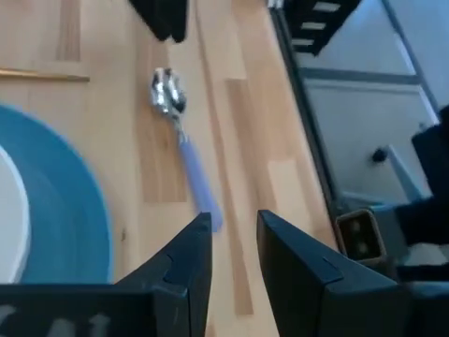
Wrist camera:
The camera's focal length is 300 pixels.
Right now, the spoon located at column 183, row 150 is 182 mm from the gripper tips.
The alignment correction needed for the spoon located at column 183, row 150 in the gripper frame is 30 mm to the left and 22 mm down.
